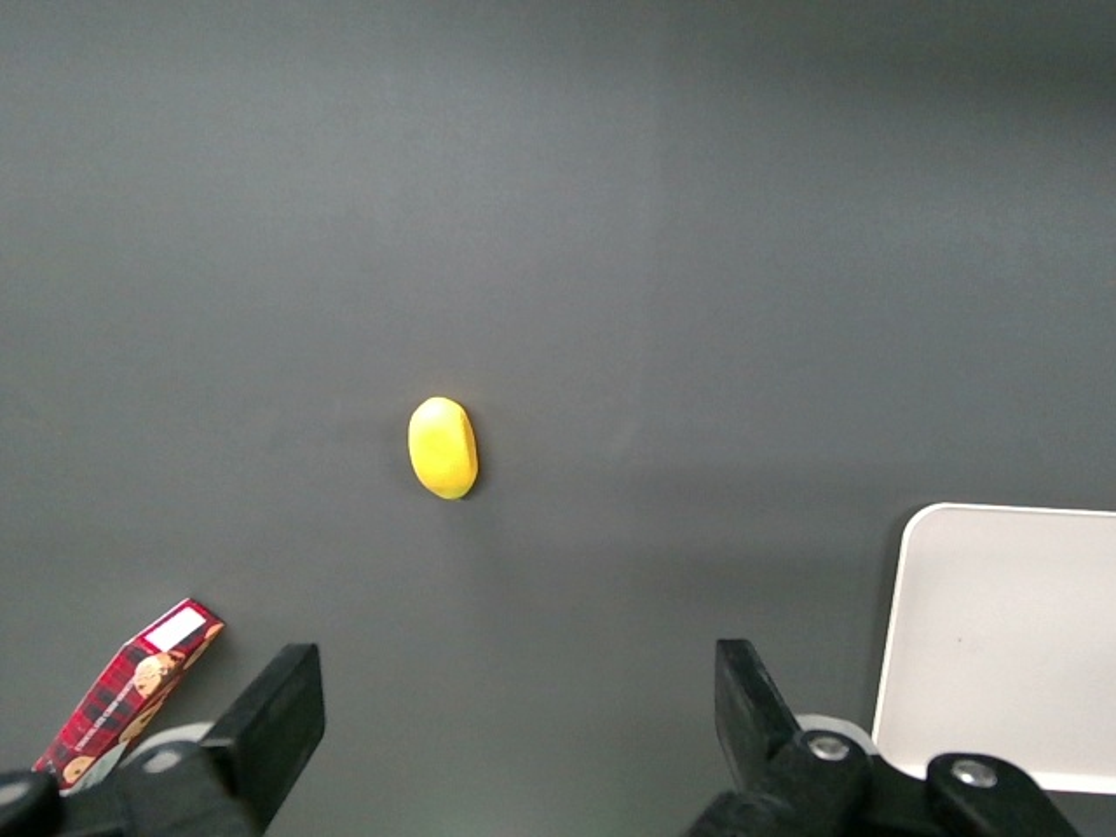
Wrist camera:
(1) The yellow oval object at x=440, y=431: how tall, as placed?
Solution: about 1.3 inches
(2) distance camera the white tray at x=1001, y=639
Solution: about 23.5 inches
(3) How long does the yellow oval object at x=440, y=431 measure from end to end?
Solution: about 3.2 inches
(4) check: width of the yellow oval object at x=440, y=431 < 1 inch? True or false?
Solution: false
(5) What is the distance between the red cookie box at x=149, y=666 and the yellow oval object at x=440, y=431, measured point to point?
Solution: about 11.7 inches
